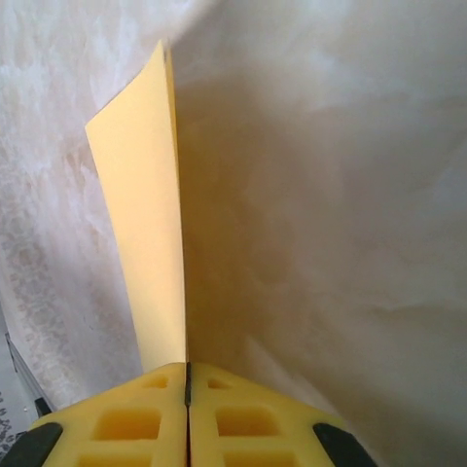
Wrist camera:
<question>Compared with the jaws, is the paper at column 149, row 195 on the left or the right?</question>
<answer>left</answer>
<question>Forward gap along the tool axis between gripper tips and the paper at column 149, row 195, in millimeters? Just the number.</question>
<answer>51</answer>
